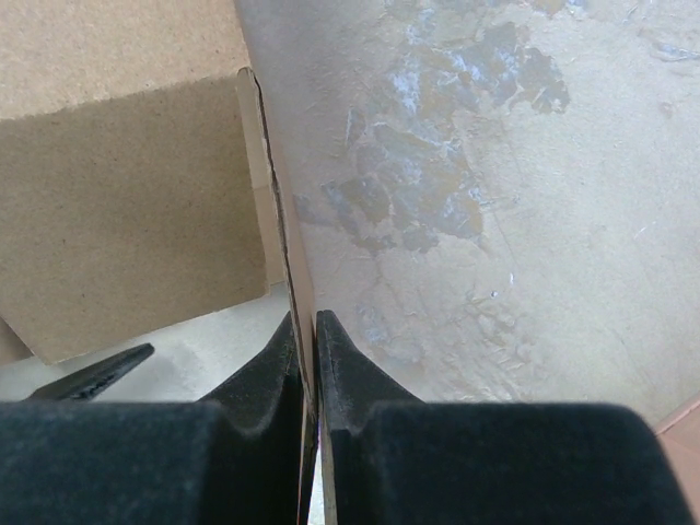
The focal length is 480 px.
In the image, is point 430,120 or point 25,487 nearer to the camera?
point 25,487

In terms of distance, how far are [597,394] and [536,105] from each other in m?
0.167

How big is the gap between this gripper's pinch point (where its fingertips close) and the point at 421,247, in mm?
132

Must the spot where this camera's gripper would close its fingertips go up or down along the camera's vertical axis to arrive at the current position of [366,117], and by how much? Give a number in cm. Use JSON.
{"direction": "up", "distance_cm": 9.6}

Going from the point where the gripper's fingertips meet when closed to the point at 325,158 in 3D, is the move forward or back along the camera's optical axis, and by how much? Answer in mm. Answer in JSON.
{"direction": "forward", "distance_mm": 111}

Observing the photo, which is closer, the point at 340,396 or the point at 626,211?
the point at 340,396

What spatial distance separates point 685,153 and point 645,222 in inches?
1.71

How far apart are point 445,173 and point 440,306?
0.242 ft

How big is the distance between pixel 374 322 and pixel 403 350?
2.3 centimetres

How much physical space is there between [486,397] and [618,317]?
0.088m

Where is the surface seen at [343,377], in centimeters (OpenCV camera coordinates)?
(-0.1, 2.2, 9.0)

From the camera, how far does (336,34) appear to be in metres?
0.257

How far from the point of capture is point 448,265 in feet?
0.882

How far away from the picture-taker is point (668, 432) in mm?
276

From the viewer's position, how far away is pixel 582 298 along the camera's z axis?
0.276m

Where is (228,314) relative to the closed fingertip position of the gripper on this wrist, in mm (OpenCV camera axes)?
(-55, 11, 110)

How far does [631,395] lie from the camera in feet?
0.925

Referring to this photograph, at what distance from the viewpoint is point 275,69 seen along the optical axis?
10.04 inches

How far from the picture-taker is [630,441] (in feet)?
0.109

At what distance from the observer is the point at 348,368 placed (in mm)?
95

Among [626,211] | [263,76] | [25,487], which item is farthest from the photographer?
[626,211]

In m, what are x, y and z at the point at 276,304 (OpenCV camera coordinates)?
(-0.041, 0.023, 0.261)

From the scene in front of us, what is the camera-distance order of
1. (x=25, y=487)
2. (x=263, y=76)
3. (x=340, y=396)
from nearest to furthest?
1. (x=25, y=487)
2. (x=340, y=396)
3. (x=263, y=76)

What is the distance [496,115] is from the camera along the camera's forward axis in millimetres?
267

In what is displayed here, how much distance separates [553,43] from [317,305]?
0.193 metres

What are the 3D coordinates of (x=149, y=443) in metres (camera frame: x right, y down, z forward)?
(-0.014, 0.012, 0.031)
